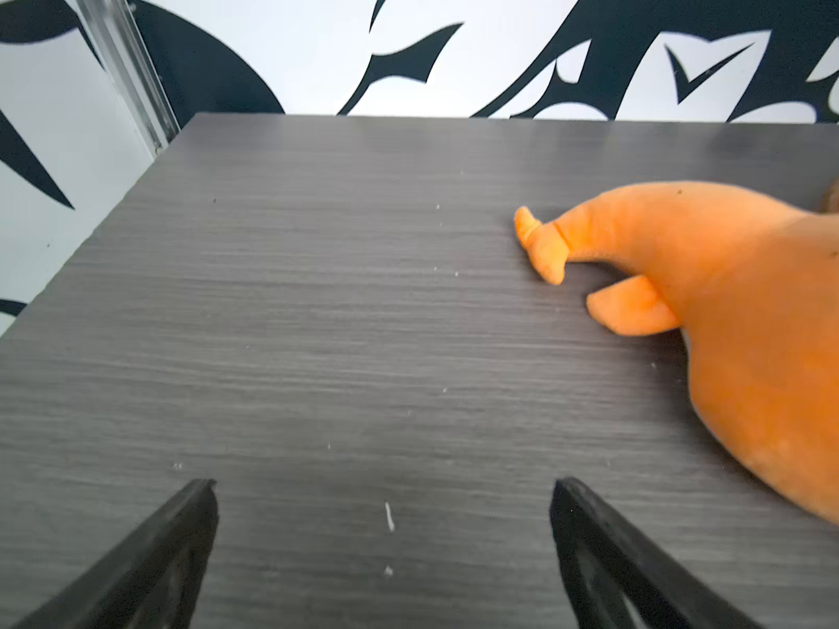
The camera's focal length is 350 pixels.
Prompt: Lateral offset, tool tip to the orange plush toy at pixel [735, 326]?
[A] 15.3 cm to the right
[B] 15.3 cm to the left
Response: A

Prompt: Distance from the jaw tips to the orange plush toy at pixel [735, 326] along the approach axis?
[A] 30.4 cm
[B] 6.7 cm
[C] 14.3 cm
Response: B

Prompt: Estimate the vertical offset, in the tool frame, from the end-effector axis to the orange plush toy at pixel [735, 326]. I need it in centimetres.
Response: 1.2 cm up

